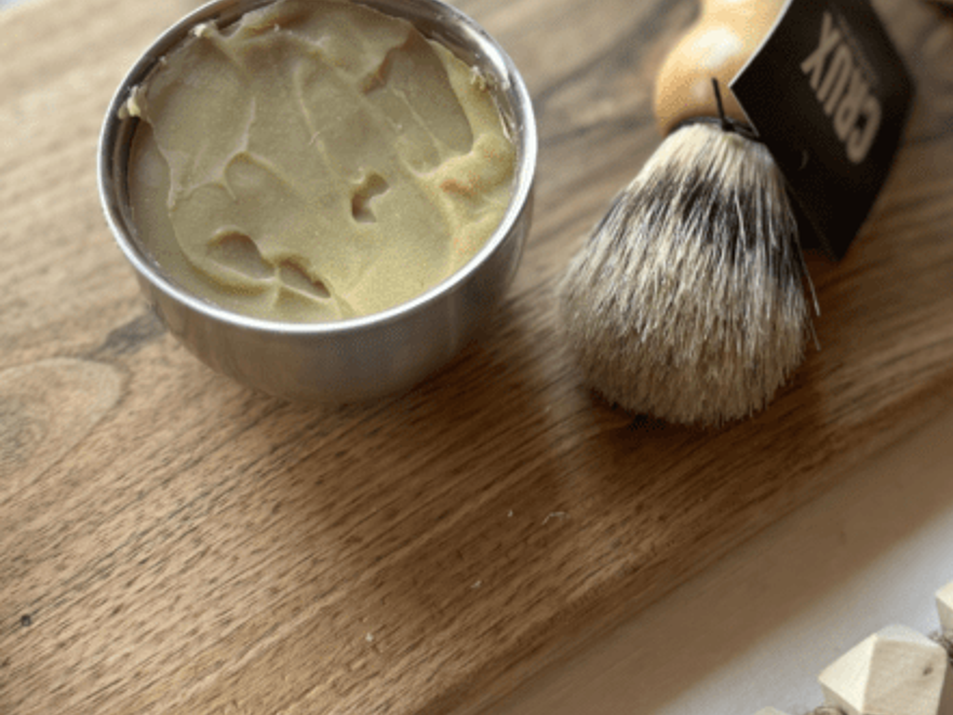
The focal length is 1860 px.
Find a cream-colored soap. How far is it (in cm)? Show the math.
Location: (316, 160)
Opposite edges: (130, 165), (511, 156)
Size in the image = √((511 − 130)² + (165 − 156)²) = 381 px
Real size ≈ 7.0 cm
Distance from the camera = focal length × real size ÷ size in the image = 1860 × 7.0 ÷ 381 = 34.2 cm
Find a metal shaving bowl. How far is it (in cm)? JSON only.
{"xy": [361, 338], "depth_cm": 32.0}
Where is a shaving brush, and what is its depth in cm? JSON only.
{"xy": [701, 212], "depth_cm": 35.0}
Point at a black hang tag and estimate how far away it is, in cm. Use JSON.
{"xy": [826, 91], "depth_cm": 36.3}
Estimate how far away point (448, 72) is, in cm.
35.4
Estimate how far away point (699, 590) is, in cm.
35.7
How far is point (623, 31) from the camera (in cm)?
41.2
